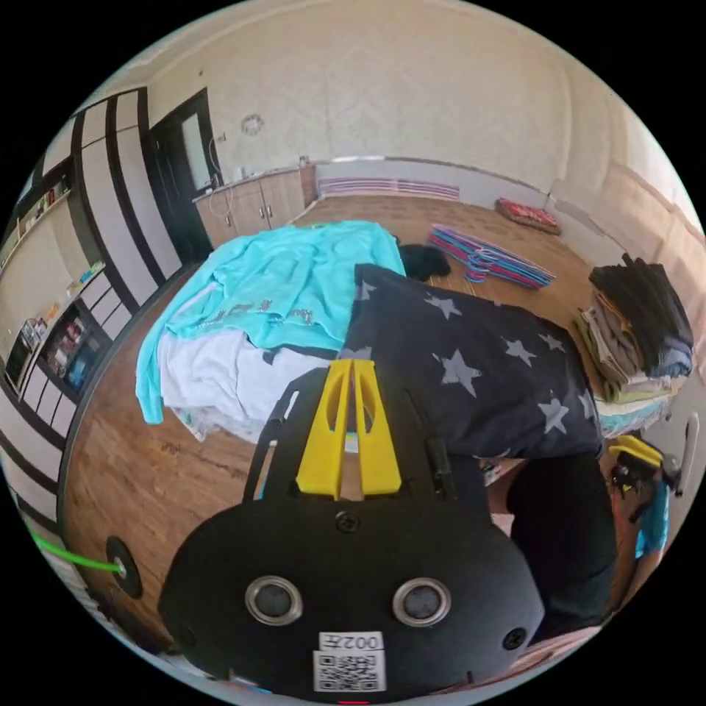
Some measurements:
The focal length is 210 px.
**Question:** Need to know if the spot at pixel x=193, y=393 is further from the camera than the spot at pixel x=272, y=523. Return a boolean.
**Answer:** true

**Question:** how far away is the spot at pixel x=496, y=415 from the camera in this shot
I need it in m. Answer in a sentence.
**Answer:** That's 0.248 m.

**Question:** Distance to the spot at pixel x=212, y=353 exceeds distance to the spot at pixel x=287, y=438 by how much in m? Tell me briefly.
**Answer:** 0.236 m, approximately.

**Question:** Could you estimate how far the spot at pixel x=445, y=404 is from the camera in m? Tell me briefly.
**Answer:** Looks like 0.267 m.

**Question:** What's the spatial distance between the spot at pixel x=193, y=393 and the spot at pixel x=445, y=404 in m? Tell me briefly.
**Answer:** Somewhere around 0.452 m.

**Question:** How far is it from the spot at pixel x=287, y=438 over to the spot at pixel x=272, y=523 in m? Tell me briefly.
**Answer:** About 0.034 m apart.

